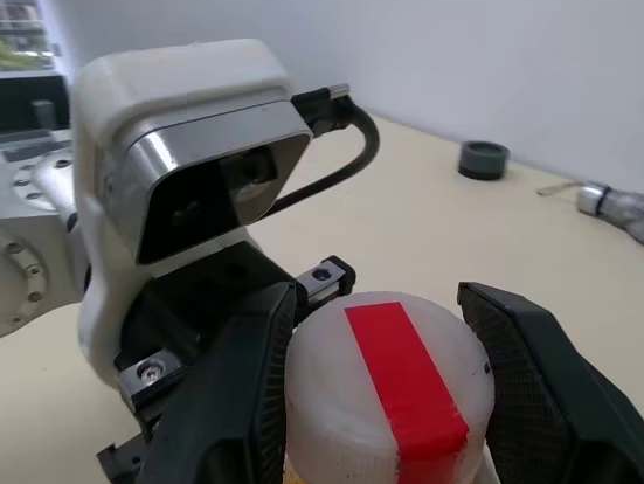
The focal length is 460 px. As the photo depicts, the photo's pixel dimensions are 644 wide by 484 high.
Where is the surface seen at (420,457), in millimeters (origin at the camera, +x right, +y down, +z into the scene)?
(15, 33, 69)

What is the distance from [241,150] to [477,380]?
68mm

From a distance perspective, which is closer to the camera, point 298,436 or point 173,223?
point 298,436

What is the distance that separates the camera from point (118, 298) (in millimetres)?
148

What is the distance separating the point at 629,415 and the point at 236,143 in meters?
0.086

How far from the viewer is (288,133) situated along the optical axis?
110 millimetres

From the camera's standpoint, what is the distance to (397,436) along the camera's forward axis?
2.74 inches

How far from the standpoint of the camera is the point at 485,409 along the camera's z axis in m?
0.074

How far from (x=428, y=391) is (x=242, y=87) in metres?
0.077

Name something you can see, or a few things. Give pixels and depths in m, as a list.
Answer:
- whitish cap [390, 399]: 0.075 m

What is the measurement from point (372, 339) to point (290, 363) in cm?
1.6

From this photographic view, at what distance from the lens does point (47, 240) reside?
0.605ft

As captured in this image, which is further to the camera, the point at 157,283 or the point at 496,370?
the point at 157,283

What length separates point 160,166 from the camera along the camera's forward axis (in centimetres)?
9.5

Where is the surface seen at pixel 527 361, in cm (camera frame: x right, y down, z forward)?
(3.1, 1.8, 6.9)

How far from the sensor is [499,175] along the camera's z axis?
2.065ft

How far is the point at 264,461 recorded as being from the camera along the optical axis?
62 millimetres
